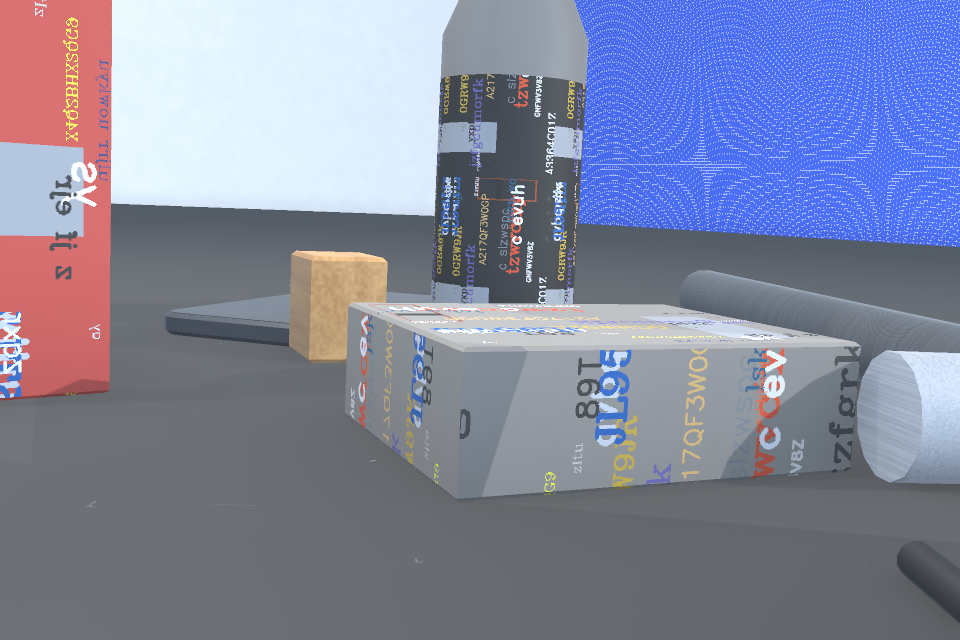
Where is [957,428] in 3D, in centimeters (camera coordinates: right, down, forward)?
(9.2, 2.1, 19.3)

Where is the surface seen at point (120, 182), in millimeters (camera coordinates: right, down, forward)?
(-1188, -454, 3315)

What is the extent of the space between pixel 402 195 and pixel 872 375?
12.733ft

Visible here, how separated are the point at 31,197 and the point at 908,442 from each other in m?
0.203

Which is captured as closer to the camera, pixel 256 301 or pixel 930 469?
pixel 930 469

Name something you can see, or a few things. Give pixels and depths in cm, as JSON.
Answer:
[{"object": "block", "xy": [329, 299], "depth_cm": 31.6}]

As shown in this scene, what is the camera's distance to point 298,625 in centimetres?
12.3

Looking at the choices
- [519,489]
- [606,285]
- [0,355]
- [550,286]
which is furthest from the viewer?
[606,285]

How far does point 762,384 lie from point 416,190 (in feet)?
12.897

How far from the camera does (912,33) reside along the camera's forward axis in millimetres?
2913

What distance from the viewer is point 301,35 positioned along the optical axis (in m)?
3.671

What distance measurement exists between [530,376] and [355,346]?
6.7 cm

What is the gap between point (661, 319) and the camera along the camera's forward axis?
0.770 feet

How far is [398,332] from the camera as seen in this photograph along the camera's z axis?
205 mm

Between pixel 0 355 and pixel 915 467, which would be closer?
pixel 915 467

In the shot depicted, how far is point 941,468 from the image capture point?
0.647 ft

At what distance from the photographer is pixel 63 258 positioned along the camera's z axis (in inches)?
9.67

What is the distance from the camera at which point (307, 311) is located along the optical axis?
1.043 ft
